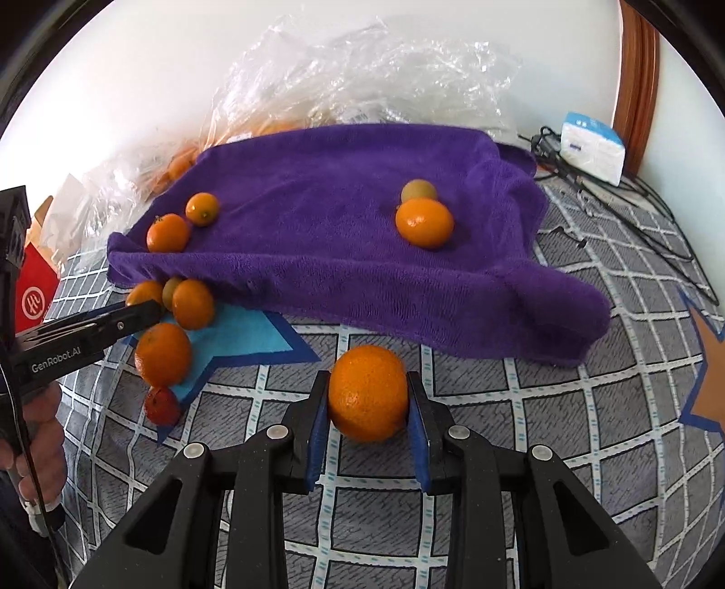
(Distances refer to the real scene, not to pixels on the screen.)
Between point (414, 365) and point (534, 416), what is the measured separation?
65mm

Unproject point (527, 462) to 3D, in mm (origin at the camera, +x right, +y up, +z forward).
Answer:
(45, -43, 60)

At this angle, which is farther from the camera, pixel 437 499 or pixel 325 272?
pixel 325 272

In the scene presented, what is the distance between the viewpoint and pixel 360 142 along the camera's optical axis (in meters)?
0.252

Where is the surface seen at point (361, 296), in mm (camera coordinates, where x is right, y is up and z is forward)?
(-3, 6, 131)

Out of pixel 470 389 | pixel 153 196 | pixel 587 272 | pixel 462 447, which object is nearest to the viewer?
pixel 462 447

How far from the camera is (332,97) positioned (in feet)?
0.936

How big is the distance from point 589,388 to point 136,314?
0.873 feet

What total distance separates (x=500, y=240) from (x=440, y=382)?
0.270ft

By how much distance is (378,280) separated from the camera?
123mm

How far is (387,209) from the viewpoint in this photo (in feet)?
0.641

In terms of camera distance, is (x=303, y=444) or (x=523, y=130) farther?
(x=523, y=130)

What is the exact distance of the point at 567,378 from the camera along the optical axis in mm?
113

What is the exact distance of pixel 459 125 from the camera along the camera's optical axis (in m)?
0.284

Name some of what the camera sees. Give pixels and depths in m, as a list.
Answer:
- purple terry towel [345, 236]: 0.186 m
- round dimpled orange mandarin [368, 392]: 0.093 m
- grey checked bedcover [521, 408]: 0.110 m

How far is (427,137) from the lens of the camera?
23.2 cm

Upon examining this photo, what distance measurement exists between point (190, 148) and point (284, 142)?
0.713ft

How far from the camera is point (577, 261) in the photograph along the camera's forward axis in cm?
14.8
